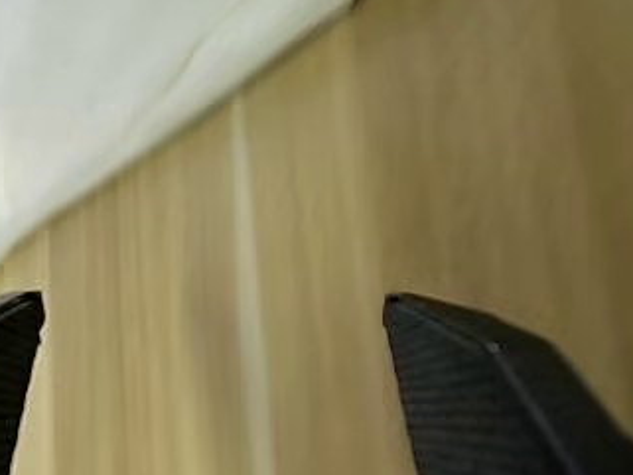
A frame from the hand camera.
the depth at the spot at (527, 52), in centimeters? Approximately 10.8 cm
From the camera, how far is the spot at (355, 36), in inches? Approximately 5.0 in
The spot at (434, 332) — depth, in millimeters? Approximately 82 mm
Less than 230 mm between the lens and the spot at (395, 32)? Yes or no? Yes
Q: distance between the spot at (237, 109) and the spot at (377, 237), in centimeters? Approximately 5.0 cm
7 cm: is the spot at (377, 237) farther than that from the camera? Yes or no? Yes
